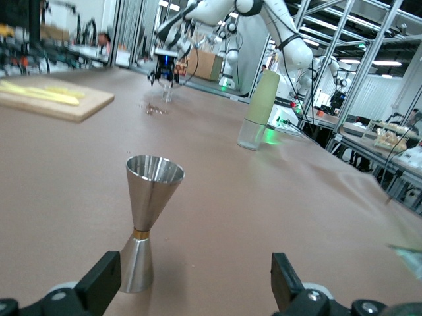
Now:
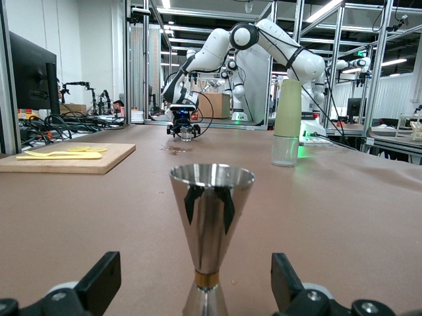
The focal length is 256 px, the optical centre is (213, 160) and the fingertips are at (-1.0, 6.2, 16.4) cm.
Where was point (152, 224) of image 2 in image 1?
[114, 180]
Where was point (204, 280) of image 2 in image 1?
[138, 235]
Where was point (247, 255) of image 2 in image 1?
[184, 221]
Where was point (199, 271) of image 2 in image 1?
[136, 228]
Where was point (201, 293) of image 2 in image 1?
[135, 242]
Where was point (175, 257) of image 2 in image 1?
[126, 212]
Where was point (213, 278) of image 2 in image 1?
[145, 234]
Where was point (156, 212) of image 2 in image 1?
[120, 171]
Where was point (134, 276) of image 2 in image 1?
[91, 221]
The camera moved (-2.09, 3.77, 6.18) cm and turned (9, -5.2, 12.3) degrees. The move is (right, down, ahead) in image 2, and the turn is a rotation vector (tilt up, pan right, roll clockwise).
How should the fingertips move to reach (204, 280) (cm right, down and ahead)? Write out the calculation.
In image 1: (138, 235)
Lens distortion: small
Without the rotation = (138, 235) rotated by (-9, 5.2, -12.3) degrees = (181, 292)
Shift in x = 181 - 204 = -23 px
Pixels from centre = 181 - 213 = -32 px
Depth = (focal length * move right - pixels from centre * move ahead) / shift = (256 * (-2.09) - (-32) * 6.18) / (-23) = (-535.04 - (-197.76)) / (-23) = -337.28 / (-23) = 14.7 cm
Right of the camera = (x - centre x) * depth / focal length = (204 - 213) * 14.7 / 256 = -0.5 cm
Down from the camera = (y - centre y) * depth / focal length = (280 - 160) * 14.7 / 256 = 6.9 cm
Offset = (right, down, depth) - fingertips = (-0.5, 6.9, 14.7) - (-1.0, 6.2, 16.4) = (0.5, 0.7, -1.7) cm
Is that point where the fingertips would close? yes
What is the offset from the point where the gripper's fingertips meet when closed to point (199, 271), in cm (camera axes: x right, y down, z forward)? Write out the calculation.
In image 1: (136, 228)
Lens distortion: small
Without the rotation = (136, 228) rotated by (-9, 5.2, -12.3) degrees = (178, 284)
Shift in x = 178 - 199 = -21 px
Pixels from centre = 178 - 213 = -35 px
Depth = (focal length * move right - pixels from centre * move ahead) / shift = (256 * (-2.09) - (-35) * 6.18) / (-21) = (-535.04 - (-216.3)) / (-21) = -318.74 / (-21) = 15.2 cm
Right of the camera = (x - centre x) * depth / focal length = (199 - 213) * 15.2 / 256 = -0.8 cm
Down from the camera = (y - centre y) * depth / focal length = (271 - 160) * 15.2 / 256 = 6.6 cm
Offset = (right, down, depth) - fingertips = (-0.8, 6.6, 15.2) - (-1.0, 6.2, 16.4) = (0.2, 0.4, -1.2) cm
Is that point where the fingertips would close? yes
